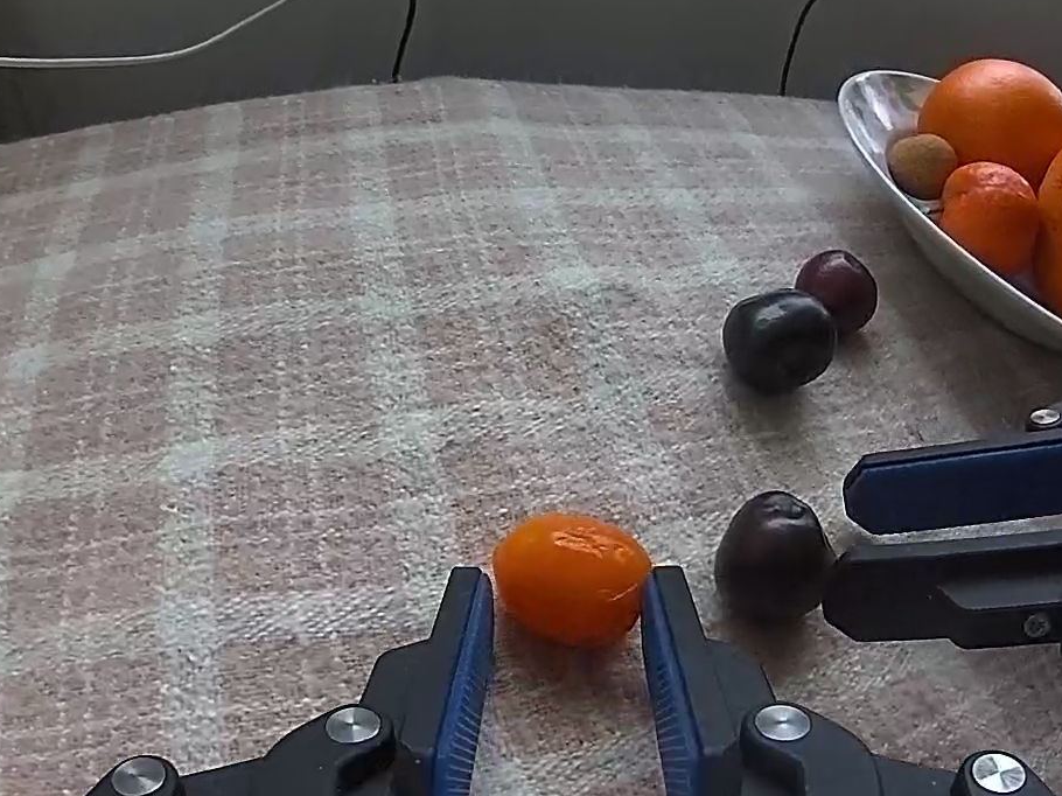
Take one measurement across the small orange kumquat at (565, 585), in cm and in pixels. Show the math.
Actual span: about 2.3 cm
Edges: (552, 642), (582, 515)
Apparent span = sqrt((582 - 552)^2 + (642 - 515)^2) = 130 px
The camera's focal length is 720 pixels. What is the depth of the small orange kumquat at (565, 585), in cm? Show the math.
Distance from the camera = focal length * actual span / apparent span = 720 * 2.3 / 130 = 12.7 cm
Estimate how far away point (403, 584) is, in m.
0.129
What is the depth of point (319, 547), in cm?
13.0
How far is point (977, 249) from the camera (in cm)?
19.9
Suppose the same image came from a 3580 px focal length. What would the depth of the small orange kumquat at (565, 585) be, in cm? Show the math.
Distance from the camera = focal length * actual span / apparent span = 3580 * 2.3 / 130 = 63.3 cm
